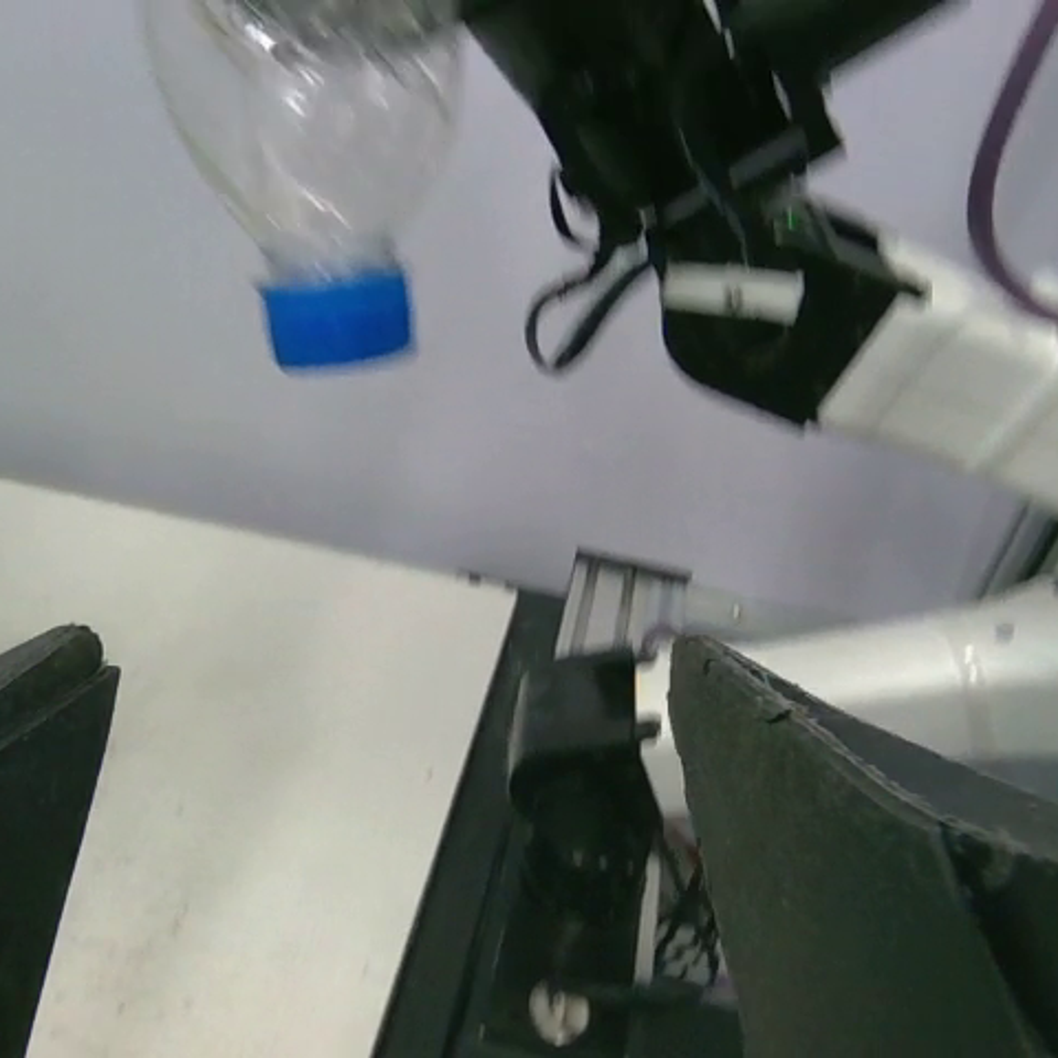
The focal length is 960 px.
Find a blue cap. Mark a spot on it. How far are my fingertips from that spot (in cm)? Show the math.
Where the fingertips would meet: pixel (382, 649), depth ~ 14.9 cm
Blue cap: pixel (340, 320), depth ~ 18.3 cm
Forward = object depth - fingertip depth = 18.3 - 14.9 = 3.4 cm
Right of the fingertips ~ -0.9 cm
Down from the fingertips ~ -5.9 cm
Distance = sqrt(forward**2 + right**2 + down**2) = sqrt(3.4**2 + (-0.9)**2 + (-5.9)**2) = 6.9 cm
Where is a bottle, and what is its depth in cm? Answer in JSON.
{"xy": [307, 87], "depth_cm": 15.9}
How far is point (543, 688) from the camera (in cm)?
46.9
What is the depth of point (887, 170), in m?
0.594
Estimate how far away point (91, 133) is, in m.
0.691
